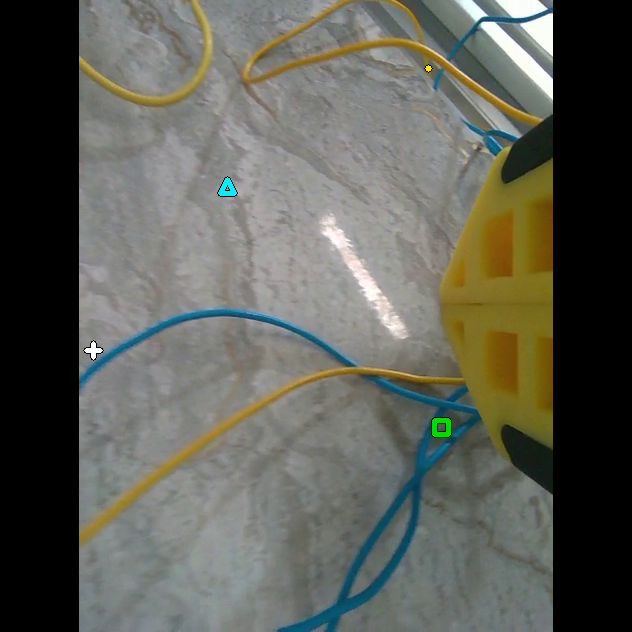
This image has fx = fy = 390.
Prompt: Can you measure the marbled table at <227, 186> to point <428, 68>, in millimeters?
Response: 98 millimeters.

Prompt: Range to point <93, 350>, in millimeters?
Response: 103 millimeters.

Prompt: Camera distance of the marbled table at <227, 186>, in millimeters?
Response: 125 millimeters.

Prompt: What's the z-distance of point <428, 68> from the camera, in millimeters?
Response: 154 millimeters.

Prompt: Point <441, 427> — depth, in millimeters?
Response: 103 millimeters.

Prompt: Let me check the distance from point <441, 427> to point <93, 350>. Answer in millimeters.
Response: 95 millimeters.

